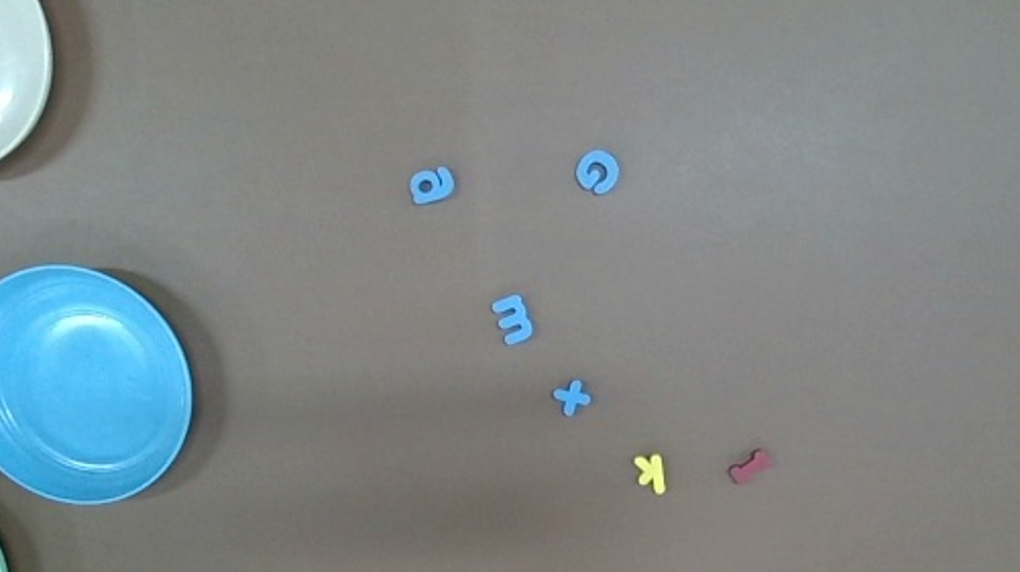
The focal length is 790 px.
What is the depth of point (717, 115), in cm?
60.3
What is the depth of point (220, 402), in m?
0.663
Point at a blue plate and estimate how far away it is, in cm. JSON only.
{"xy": [74, 389], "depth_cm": 65.5}
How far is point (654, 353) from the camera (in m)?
0.640
